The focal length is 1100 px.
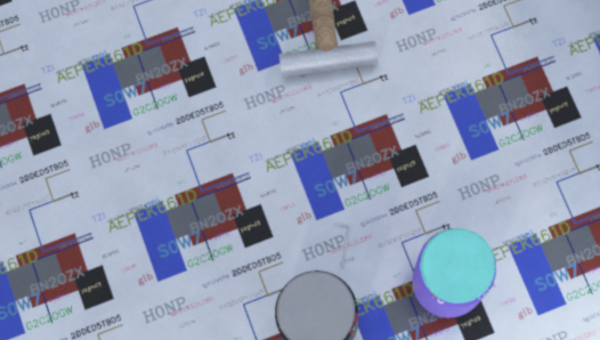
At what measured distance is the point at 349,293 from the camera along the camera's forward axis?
3.582ft

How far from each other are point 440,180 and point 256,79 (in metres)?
0.241

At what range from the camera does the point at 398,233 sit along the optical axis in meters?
1.218

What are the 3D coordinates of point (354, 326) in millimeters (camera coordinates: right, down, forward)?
(54, 157, 1102)

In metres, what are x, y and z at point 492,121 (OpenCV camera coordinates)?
(0.217, -0.055, 1.241)

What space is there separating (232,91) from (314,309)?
0.988ft

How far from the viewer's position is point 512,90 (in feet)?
4.093

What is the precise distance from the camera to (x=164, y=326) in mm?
1209

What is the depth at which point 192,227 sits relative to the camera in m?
1.232

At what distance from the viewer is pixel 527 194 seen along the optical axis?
1.220 meters

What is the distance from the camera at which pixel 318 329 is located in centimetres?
108.5

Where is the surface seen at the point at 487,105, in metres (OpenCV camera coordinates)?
(0.213, -0.073, 1.245)

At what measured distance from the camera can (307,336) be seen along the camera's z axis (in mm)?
1084

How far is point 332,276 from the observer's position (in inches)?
43.17
